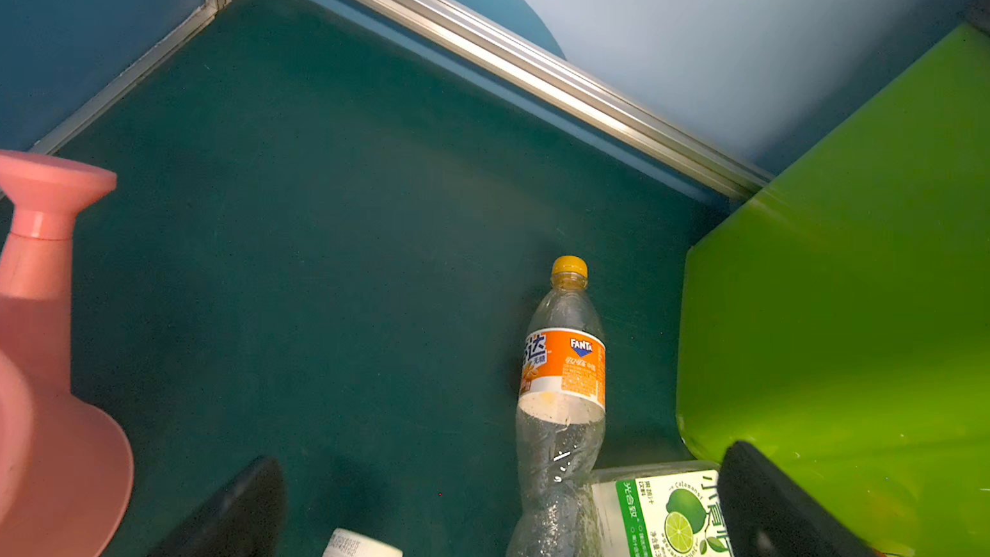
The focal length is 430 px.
1. Which side edge of the image, left or right, would the tall lime-green plastic bin @ (898, 340) reach first if pushed sideways along the shortest route out?
right
2. Suppose the gripper grabbed at its current spot and missed the fanta bottle @ (561, 406); from the camera's view, was the miss to the left or right of the fanta bottle @ (561, 406)?
left
